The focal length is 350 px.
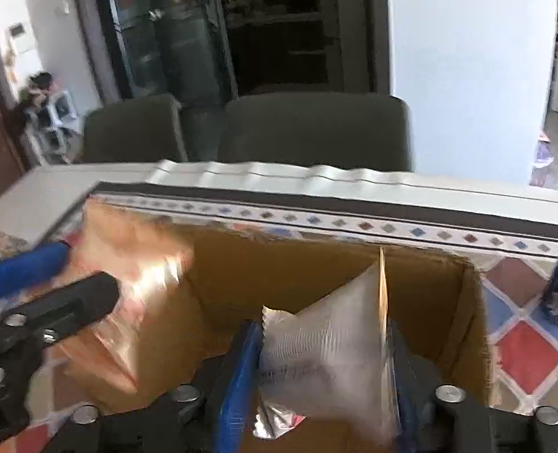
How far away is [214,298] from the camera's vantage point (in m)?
0.30

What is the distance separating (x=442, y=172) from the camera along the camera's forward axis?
1.27 meters

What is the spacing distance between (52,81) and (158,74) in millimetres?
781

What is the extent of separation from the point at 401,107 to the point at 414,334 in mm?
424

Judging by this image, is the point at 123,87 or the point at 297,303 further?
the point at 123,87

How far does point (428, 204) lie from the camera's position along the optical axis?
47.2cm

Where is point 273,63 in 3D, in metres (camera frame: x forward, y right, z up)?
(3.119, -0.086, 1.581)

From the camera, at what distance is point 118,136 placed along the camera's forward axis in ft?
2.81

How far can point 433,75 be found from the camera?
41.34 inches

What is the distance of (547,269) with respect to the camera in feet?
1.09

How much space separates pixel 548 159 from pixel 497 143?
0.57 metres

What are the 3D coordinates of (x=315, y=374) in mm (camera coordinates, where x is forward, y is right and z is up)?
(94, 10, -43)

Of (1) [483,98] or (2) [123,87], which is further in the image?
(2) [123,87]

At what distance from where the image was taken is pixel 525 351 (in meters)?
0.26

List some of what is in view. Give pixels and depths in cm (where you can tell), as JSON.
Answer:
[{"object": "silver snack packet", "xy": [328, 354], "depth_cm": 9.3}, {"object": "open cardboard box", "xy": [289, 263], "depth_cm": 23.8}, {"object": "blurred orange-pink snack packet", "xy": [125, 291]}]

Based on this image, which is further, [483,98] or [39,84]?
[39,84]

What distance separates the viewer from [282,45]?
298.3cm

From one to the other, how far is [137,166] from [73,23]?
4.787ft
